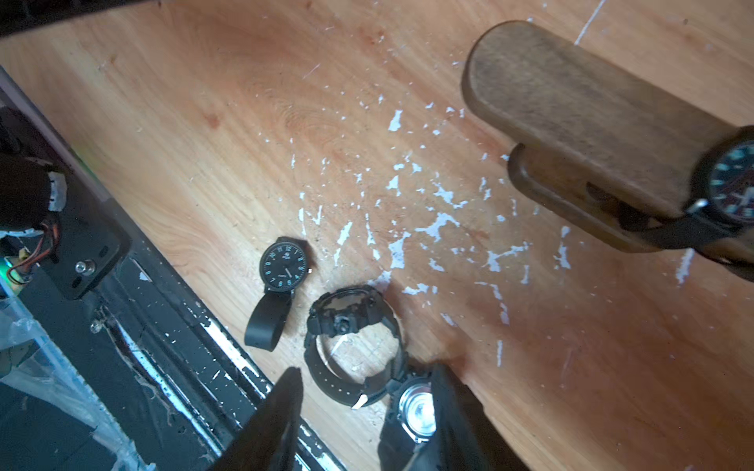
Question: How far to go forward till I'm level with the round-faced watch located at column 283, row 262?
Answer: 3.8 in more.

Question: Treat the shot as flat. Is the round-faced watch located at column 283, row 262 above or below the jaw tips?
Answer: In the shot, the round-faced watch located at column 283, row 262 is above the jaw tips.

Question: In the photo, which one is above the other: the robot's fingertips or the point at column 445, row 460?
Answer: The robot's fingertips appear above the point at column 445, row 460 in the photo.

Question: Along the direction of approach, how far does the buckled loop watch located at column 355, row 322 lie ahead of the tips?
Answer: Roughly 2.5 in.

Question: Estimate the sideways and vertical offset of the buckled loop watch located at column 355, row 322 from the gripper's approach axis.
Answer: Move 0.4 in left and 1.4 in down.

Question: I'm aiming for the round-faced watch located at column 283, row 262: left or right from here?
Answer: For the round-faced watch located at column 283, row 262, it's left.

